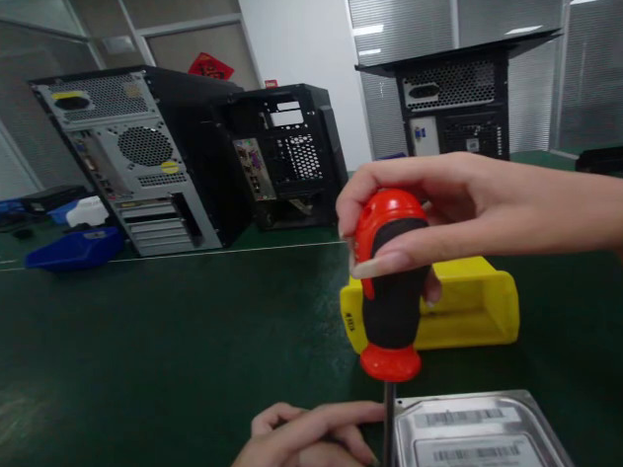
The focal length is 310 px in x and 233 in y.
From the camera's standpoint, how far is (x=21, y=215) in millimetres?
1297

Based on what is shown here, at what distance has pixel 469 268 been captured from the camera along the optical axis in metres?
0.288

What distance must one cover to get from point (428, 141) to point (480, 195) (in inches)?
17.42

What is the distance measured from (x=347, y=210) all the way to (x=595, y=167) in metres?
0.888

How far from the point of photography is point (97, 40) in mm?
3177

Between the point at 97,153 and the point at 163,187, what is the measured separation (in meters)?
0.128

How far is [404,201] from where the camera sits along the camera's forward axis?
0.420ft

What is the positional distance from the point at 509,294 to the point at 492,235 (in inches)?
8.05

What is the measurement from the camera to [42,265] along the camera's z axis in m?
0.658

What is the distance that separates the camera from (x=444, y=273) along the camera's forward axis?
29.3cm

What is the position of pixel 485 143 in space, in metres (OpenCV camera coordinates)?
(0.286, -0.190, 0.448)

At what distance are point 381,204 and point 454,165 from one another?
0.122ft

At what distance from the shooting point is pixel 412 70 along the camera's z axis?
41.6 centimetres

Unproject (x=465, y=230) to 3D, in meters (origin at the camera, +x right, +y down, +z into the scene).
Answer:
(0.055, -0.001, 0.107)

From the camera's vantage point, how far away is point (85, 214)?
0.980 meters

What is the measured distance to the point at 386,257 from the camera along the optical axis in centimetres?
11.1

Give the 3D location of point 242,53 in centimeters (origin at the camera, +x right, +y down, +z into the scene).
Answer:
(-66.9, -226.2, 265.3)

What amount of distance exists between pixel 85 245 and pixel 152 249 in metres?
0.130
